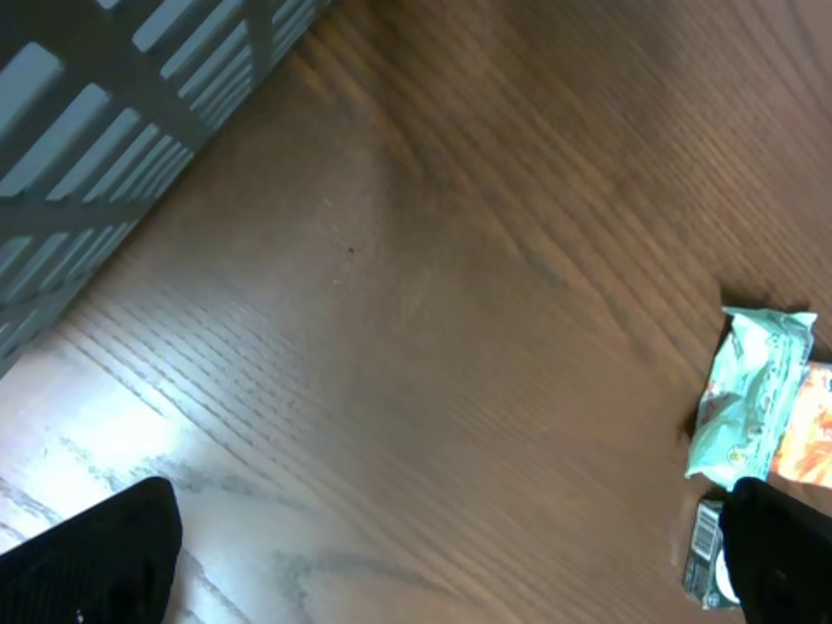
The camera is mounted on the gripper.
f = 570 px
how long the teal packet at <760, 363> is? 11.0 cm
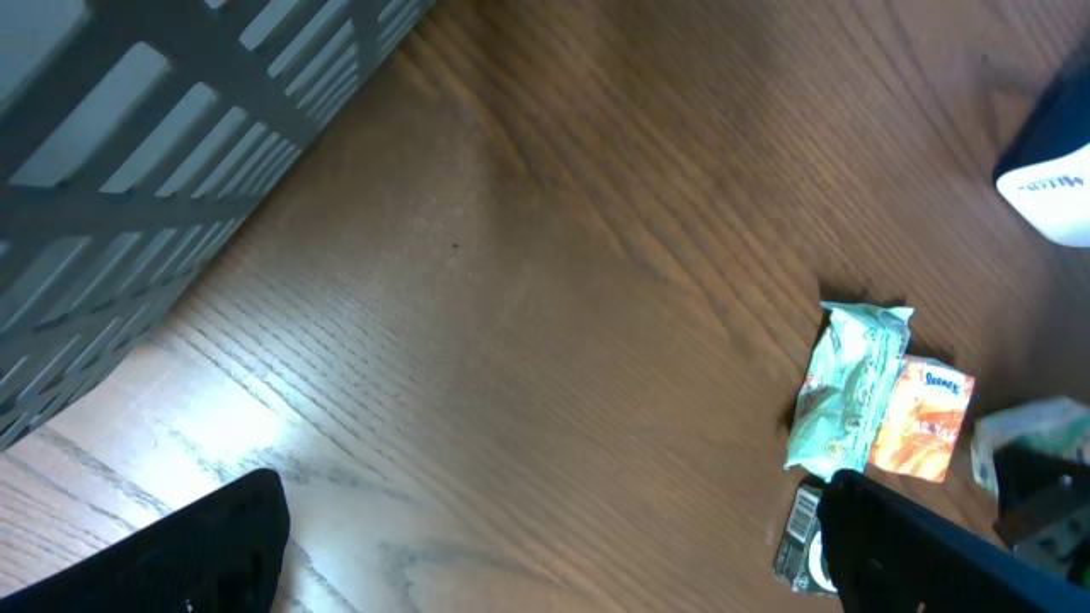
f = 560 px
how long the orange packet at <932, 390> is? 7.5 cm
